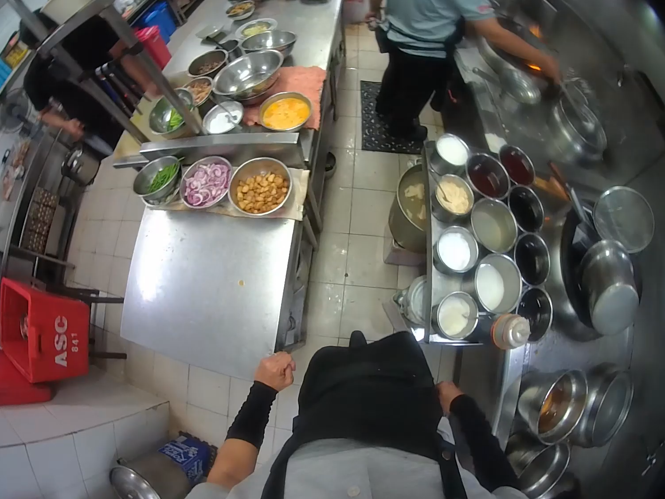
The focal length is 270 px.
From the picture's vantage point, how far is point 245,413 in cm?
51.1

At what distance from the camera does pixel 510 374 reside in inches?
25.46

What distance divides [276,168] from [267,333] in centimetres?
46.5

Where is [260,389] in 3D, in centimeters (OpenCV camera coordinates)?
(-16.9, 33.9, 58.0)

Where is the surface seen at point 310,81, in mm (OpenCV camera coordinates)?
(-74, -641, 895)

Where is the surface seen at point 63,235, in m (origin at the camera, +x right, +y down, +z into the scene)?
(-2.753, -0.149, 1.765)

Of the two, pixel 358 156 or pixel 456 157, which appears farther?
pixel 358 156

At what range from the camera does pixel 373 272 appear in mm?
1604

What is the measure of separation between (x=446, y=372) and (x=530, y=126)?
1382mm

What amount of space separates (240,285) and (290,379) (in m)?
0.279

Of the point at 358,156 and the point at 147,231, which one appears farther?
the point at 358,156

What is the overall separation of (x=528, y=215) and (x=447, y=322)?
0.467 meters

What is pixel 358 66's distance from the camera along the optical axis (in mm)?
2146

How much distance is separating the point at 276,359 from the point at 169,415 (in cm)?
156.2

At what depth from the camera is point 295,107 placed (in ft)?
2.647

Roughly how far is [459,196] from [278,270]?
55.8 centimetres

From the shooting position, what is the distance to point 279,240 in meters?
0.727

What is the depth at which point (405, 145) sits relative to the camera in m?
1.766

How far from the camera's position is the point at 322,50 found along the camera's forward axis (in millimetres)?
937

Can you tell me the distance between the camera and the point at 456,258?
691 millimetres
